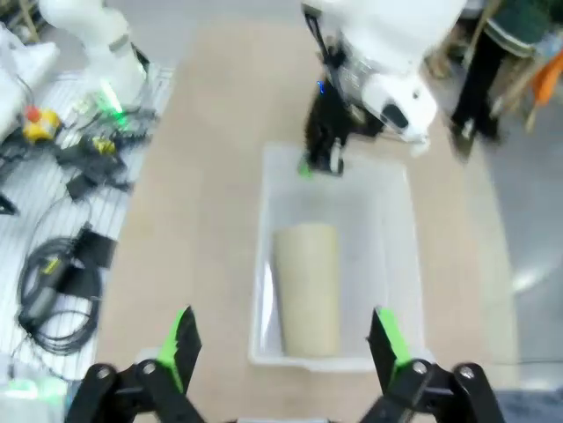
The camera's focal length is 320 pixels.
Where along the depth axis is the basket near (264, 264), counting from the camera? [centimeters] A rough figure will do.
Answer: About 45 cm.
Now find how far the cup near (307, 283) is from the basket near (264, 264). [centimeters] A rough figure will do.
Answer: About 10 cm.
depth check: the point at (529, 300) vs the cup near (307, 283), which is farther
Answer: The point at (529, 300).
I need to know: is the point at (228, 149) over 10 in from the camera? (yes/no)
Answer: Yes.
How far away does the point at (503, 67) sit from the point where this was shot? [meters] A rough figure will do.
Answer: About 1.55 m.
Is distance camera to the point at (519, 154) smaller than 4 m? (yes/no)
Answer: Yes.
